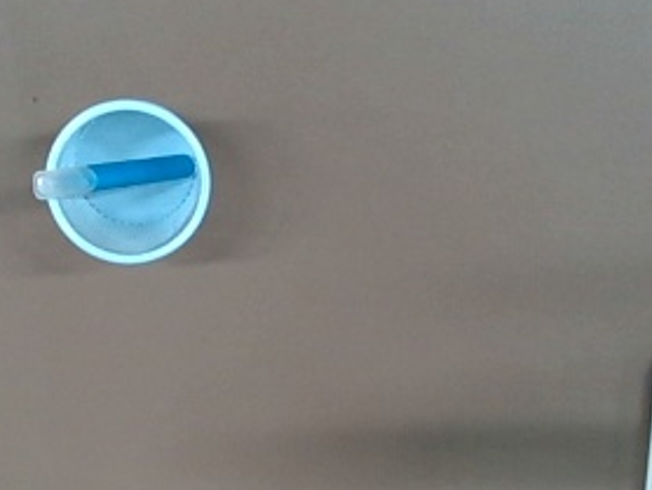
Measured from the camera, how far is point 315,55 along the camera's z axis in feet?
1.933

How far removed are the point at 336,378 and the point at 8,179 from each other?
0.855 feet

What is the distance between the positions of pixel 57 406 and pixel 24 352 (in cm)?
4.5

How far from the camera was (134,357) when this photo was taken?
2.004ft

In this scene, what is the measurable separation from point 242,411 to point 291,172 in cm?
17.0

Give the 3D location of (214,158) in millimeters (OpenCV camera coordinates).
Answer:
(-73, -56, 592)

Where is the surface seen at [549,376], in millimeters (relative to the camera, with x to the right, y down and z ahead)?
(156, 94, 660)

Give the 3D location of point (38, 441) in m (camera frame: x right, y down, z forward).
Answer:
(-0.202, 0.139, 0.613)

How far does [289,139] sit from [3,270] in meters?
0.208

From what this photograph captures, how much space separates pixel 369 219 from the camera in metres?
0.616

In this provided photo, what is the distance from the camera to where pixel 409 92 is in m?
0.604

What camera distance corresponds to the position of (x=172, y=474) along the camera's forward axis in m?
0.633

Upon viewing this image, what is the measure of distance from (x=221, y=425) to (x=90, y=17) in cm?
28.7

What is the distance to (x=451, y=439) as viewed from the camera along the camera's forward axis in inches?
25.93

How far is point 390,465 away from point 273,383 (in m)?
0.107

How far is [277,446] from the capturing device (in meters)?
0.640

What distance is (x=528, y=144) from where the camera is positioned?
0.622m

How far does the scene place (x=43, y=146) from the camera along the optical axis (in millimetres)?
573
